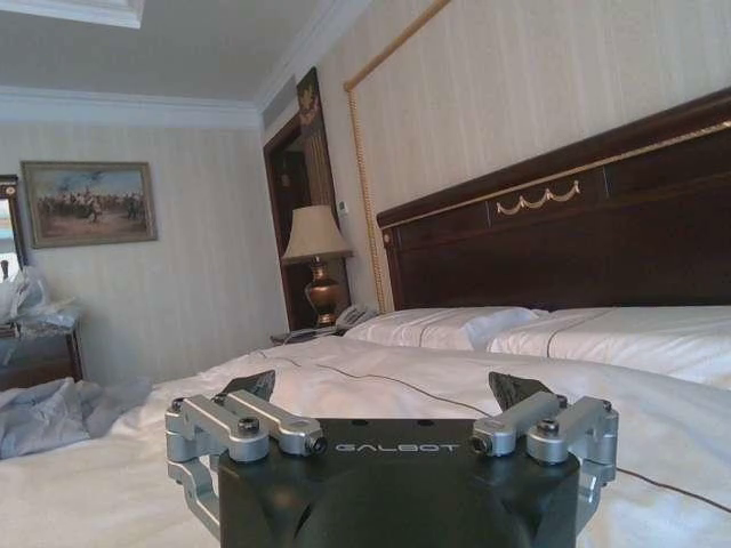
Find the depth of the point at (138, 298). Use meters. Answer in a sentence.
Seen from the camera, the point at (138, 298) lies at a depth of 3.325 meters.
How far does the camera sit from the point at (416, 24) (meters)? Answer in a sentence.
From the lens, the point at (416, 24) is about 2.008 meters away.
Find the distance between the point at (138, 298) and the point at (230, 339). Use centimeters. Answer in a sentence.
The actual distance between the point at (138, 298) and the point at (230, 339) is close to 75.8 centimeters.
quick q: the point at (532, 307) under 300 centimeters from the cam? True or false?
True
